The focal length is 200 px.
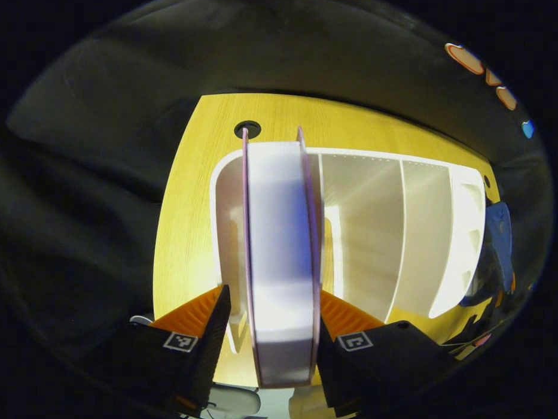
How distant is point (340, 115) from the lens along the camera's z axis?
39.1 centimetres

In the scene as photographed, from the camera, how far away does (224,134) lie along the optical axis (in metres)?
0.36

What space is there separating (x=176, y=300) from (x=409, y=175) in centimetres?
44.2

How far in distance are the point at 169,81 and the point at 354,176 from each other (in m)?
0.40

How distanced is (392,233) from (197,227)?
0.30 metres

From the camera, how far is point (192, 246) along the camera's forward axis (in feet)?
1.03

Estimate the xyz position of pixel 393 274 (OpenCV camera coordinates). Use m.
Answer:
(0.125, 0.078, 0.169)

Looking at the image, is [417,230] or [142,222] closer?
[417,230]

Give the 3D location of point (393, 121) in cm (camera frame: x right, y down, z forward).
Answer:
(31.5, -27.1, 40.3)

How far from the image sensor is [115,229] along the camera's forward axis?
404 mm

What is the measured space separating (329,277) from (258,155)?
289mm

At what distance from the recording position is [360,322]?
81 mm

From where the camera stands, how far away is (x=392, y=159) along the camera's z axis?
0.512 ft

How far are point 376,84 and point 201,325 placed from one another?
1.514 feet

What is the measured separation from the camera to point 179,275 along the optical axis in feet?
0.98

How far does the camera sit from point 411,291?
0.22m

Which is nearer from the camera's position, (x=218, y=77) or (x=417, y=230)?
(x=417, y=230)

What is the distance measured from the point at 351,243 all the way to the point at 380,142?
0.940 feet

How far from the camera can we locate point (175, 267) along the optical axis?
302 mm

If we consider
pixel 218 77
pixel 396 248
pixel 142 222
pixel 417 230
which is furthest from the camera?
pixel 142 222

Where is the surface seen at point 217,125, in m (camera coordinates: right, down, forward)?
(-0.129, -0.206, 0.364)

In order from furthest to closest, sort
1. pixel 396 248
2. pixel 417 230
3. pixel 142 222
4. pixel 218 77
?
pixel 142 222
pixel 218 77
pixel 417 230
pixel 396 248

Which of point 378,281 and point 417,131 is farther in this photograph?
point 417,131
